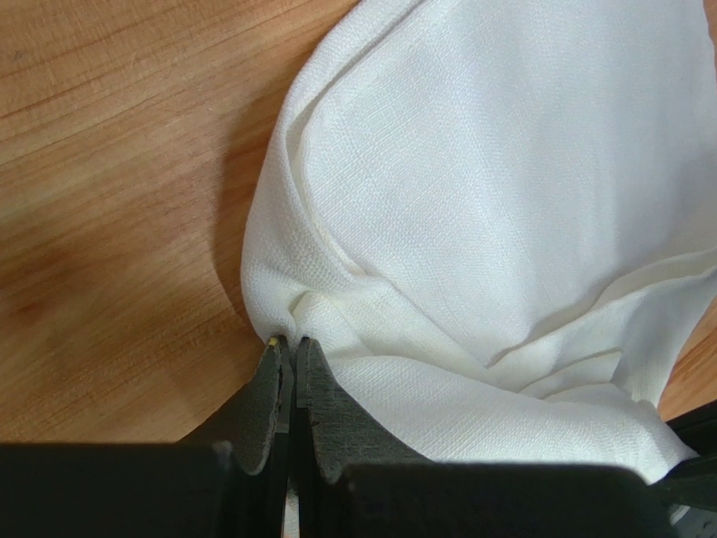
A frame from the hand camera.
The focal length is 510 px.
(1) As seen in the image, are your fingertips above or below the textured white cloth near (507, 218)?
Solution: Below.
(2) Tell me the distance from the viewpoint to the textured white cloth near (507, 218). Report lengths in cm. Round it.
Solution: 18 cm.
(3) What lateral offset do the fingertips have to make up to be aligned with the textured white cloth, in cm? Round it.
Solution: 8 cm to the right.
